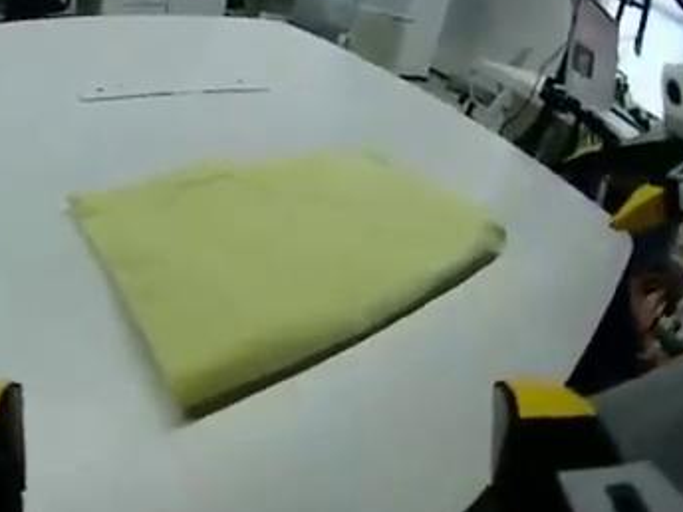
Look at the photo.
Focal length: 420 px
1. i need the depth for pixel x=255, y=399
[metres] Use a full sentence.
The camera sees pixel x=255, y=399 at a depth of 0.228 m.
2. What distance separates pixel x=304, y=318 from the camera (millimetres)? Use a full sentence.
The distance from the camera to pixel x=304, y=318 is 285 mm.
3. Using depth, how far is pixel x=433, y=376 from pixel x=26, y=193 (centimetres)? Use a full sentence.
The straight-line distance between pixel x=433, y=376 and pixel x=26, y=193 is 36.0 cm.
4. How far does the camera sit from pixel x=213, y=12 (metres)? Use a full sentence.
The distance between the lens and pixel x=213, y=12 is 2.244 m.
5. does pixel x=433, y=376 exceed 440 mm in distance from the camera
No.
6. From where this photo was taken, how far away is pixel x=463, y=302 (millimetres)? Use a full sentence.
Pixel x=463, y=302 has a depth from the camera of 358 mm.
